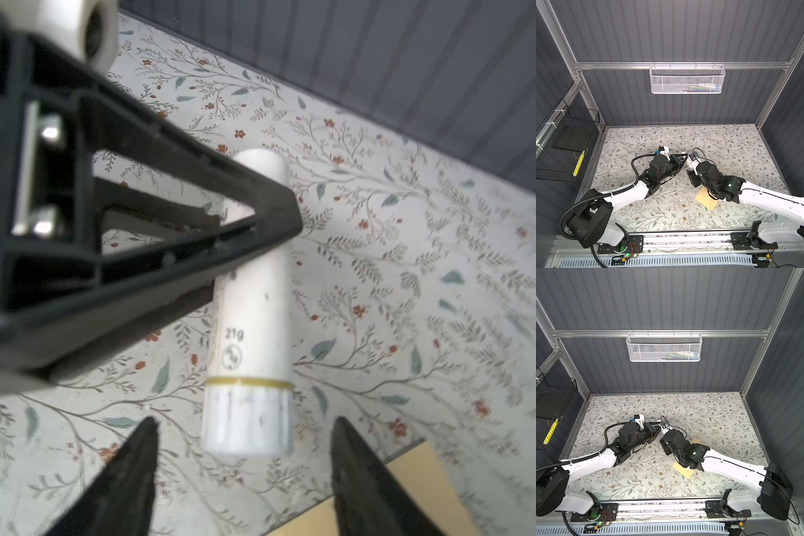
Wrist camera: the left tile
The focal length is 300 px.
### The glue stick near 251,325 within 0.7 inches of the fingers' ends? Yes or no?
no

